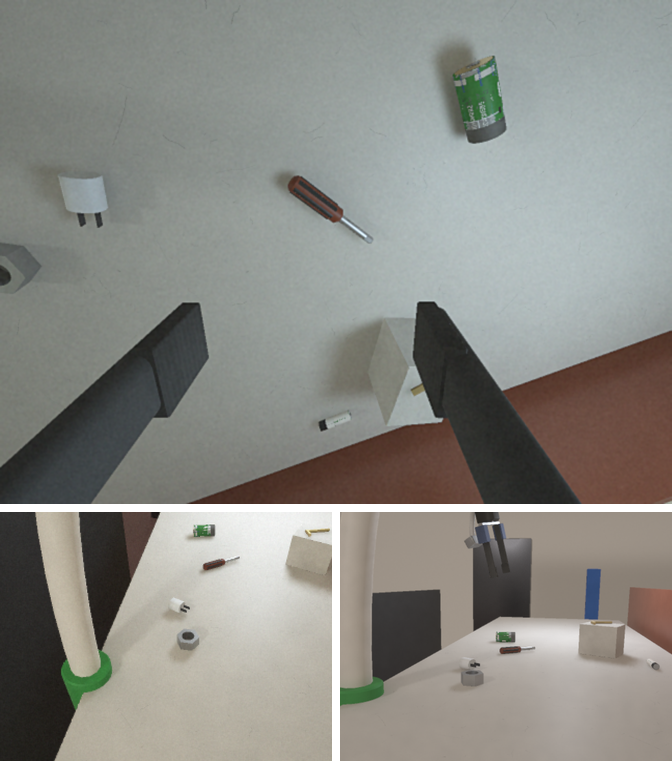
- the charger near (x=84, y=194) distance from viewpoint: 22.9 centimeters
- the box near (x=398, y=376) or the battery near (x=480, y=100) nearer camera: the battery
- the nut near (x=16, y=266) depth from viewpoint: 24.8 centimeters
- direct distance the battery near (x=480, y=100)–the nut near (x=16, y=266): 41.8 centimeters
